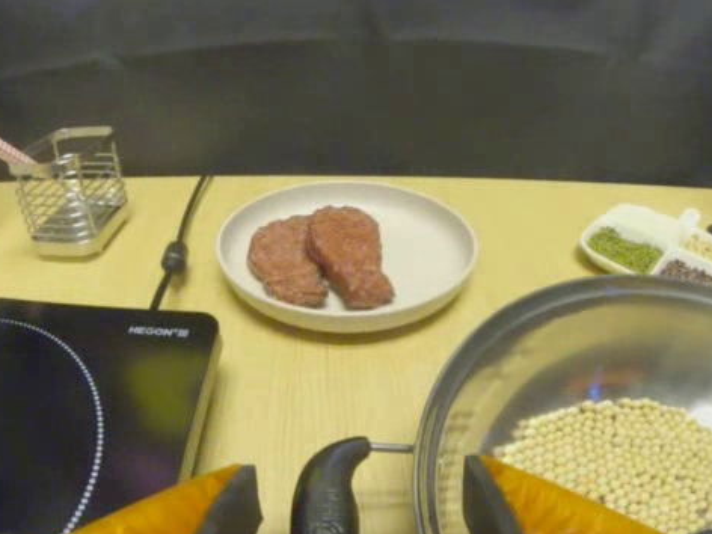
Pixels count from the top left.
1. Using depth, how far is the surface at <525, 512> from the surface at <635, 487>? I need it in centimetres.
15.0cm
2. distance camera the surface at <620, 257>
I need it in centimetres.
39.5cm
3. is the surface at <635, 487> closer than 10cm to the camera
no
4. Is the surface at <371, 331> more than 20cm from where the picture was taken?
yes
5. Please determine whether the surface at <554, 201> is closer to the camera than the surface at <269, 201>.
no
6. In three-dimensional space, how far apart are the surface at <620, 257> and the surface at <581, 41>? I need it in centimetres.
33.5cm
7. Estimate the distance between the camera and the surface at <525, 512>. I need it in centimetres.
10.6cm
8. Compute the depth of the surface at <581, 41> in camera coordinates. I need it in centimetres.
50.2cm
